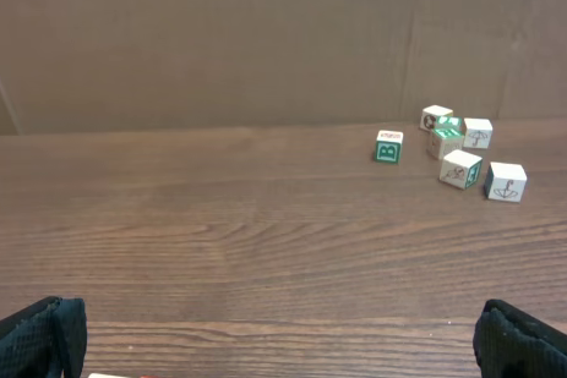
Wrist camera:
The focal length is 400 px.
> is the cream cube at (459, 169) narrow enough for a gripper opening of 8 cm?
Yes.
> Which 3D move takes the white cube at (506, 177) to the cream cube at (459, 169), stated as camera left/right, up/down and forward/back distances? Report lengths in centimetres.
3.3 cm left; 0.9 cm up; 3.0 cm forward.
